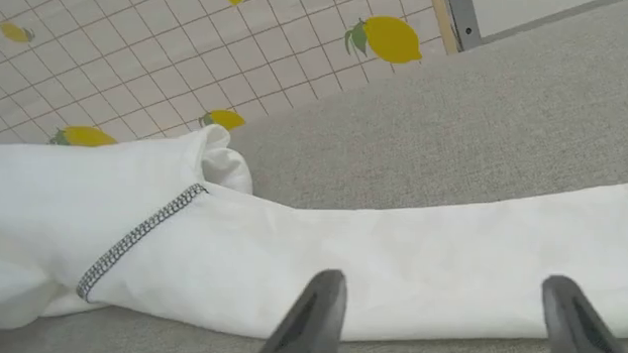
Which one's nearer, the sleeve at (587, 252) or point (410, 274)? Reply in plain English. The sleeve at (587, 252) is closest.
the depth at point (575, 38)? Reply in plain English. That's 29.6 cm.
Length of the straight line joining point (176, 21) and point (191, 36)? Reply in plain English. ~3.1 cm
